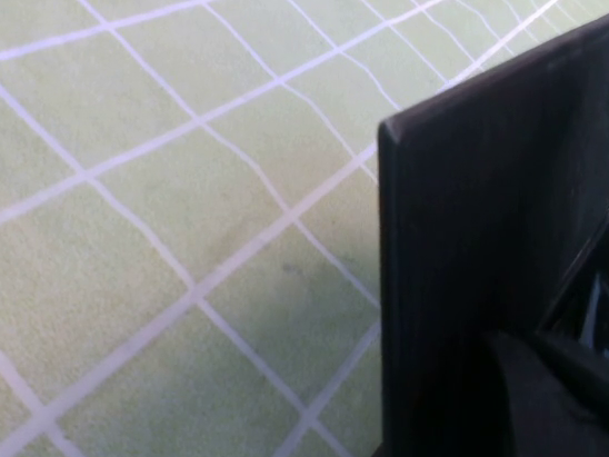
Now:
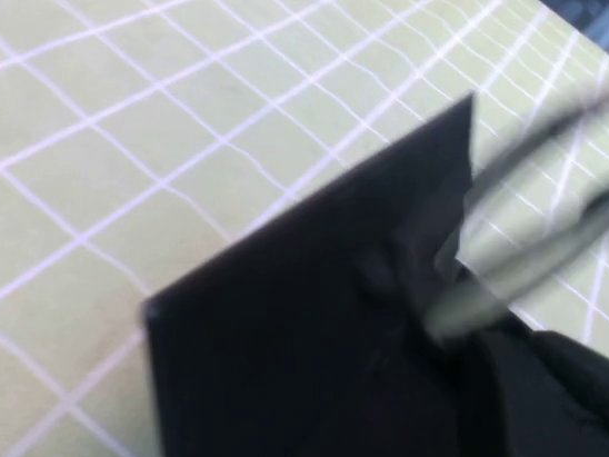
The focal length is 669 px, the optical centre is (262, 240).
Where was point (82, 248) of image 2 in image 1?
[202, 131]
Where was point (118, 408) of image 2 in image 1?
[248, 310]
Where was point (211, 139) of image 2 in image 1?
[327, 46]
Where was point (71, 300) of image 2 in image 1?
[193, 183]
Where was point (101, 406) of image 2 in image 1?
[230, 305]
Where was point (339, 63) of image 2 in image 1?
out of view
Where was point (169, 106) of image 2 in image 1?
[283, 3]
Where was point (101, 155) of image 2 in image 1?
[216, 37]
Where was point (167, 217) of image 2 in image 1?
[288, 115]
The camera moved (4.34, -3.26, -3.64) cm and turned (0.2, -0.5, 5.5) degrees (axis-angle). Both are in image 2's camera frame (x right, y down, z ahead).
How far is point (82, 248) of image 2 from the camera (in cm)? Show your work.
Same point in image 1: (202, 131)
Lens distortion: small
Corrected for the turn = (202, 131) rotated by (-0.2, 0.5, -5.5) degrees = (198, 139)
Shift in x = 198 − 82 = 116 px
Pixels from centre = 198 − 262 = -64 px
Depth = (focal length × move right − pixels from centre × move ahead) ÷ shift = (669 × 4.34 − (-64) × (-3.64)) ÷ 116 = (2903.46 − 232.96) ÷ 116 = 2670.5 ÷ 116 = 23.0 cm
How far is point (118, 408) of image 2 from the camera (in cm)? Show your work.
Same point in image 1: (248, 310)
Lens distortion: small
Corrected for the turn = (248, 310) rotated by (-0.2, 0.5, -5.5) degrees = (261, 313)
Shift in x = 261 − 118 = 143 px
Pixels from centre = 261 − 262 = -1 px
Depth = (focal length × move right − pixels from centre × move ahead) ÷ shift = (669 × 4.34 − (-1) × (-3.64)) ÷ 143 = (2903.46 − 3.64) ÷ 143 = 2899.82 ÷ 143 = 20.3 cm
